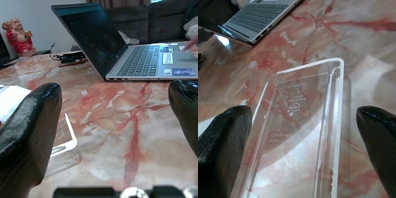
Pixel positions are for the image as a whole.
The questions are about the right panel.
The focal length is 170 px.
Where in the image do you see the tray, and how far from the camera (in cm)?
(297,103), 21.3 cm

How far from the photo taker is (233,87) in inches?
12.91

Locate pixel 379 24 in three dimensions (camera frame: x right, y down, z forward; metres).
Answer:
(0.108, -0.097, 0.222)

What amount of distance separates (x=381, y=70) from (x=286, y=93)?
11.9 centimetres

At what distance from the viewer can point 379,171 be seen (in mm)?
80

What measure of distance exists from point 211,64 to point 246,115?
1.517 feet

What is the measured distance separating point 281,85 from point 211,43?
513mm

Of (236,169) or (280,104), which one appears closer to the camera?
(236,169)

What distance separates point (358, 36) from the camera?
0.230 meters

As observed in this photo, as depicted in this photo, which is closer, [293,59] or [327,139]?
[327,139]

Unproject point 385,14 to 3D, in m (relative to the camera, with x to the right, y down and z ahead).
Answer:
(0.118, -0.112, 0.228)

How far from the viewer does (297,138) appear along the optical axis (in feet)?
0.601

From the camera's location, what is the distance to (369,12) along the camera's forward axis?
0.812 ft

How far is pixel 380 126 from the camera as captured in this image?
0.253ft

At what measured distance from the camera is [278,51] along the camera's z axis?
1.042 ft

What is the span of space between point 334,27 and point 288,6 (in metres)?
0.184

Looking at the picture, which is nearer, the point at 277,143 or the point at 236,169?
the point at 236,169

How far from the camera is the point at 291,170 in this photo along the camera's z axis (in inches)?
6.50
